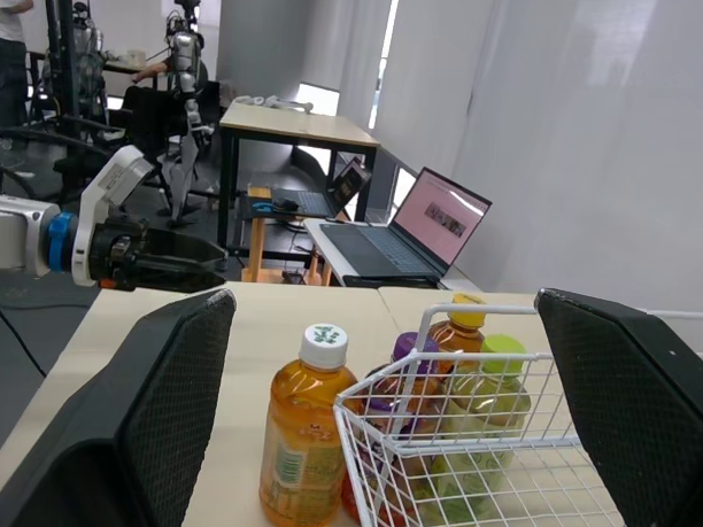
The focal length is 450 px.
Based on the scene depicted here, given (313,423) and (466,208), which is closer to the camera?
(313,423)

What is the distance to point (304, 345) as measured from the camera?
0.295 metres

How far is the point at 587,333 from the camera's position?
0.084 meters

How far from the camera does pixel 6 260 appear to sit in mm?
345

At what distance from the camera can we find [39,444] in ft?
0.188

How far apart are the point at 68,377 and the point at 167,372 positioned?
431mm

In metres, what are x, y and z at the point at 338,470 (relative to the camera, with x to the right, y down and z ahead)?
(-0.010, 0.148, 0.321)

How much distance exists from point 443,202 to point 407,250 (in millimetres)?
176

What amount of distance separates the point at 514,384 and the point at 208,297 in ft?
0.891

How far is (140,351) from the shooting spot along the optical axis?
6.8 cm

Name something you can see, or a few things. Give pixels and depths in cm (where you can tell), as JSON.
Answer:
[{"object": "basket", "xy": [379, 379]}, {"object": "white-capped bottle", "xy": [301, 444], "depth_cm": 29.9}, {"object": "laptop", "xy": [416, 227]}]

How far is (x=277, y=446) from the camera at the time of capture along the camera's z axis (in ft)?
1.003

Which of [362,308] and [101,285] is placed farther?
[362,308]

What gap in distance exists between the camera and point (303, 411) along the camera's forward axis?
0.294 m

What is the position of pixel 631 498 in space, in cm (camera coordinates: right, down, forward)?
(4.5, 3.8, 7.2)

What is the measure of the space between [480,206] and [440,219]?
13.0 cm

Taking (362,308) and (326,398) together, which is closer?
(326,398)

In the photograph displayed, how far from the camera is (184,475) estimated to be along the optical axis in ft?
0.238
